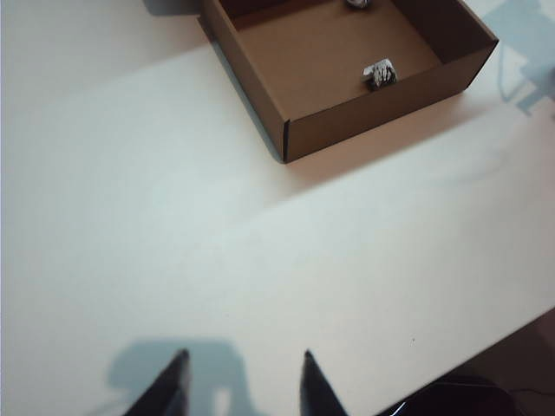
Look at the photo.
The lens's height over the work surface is 31.3 centimeters.
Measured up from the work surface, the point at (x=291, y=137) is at 4.2 centimeters.
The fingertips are 21.1 centimeters off the work surface.
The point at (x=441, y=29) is 2.5 centimeters above the work surface.
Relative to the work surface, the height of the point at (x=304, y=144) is 2.4 centimeters.
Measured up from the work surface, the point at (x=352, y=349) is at 0.0 centimeters.
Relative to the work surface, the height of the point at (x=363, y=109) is 4.1 centimeters.
